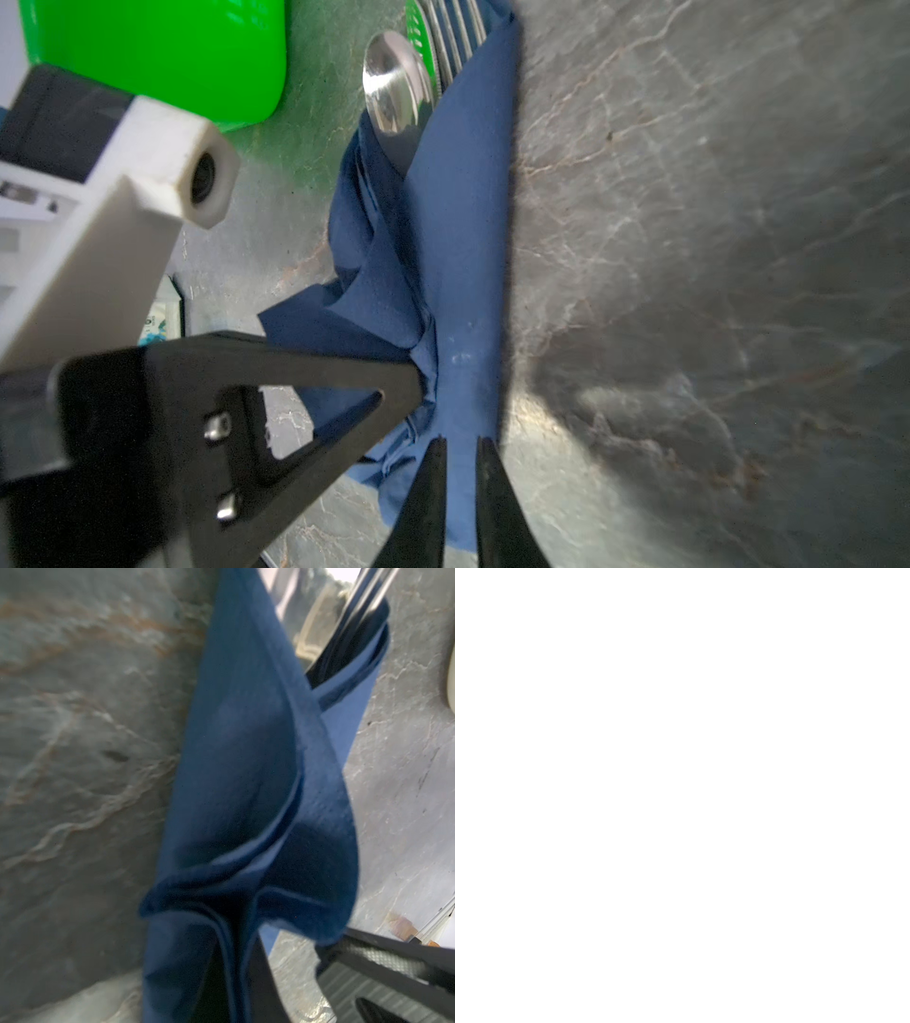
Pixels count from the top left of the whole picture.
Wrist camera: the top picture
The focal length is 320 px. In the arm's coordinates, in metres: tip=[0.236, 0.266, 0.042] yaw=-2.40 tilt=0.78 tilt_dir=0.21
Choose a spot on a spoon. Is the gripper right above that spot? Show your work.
Spoon: pixel (393, 84)
Going straight down, the gripper lands at: (509, 414)
Error right in the image: about -0.048 m
Error up in the image: about 0.117 m
Image right, in the arm's axes = (cos(yaw), sin(yaw)) = (cos(-2.40), sin(-2.40)) = (-0.737, -0.675)
Image up, in the arm's axes = (-sin(yaw), cos(yaw)) = (0.675, -0.737)
Move = error right * image right + error up * image up = -0.048 * (-0.737, -0.675) + 0.117 * (0.675, -0.737) = (0.114, -0.054) m
Target = tip + move = (0.236, 0.266) + (0.114, -0.054) = (0.350, 0.212) m
Length of the move = sqrt(0.114^2 + (-0.054)^2) = 0.126 m
Lined up (within 0.02 m)? 0.126 >= 0.02, so no
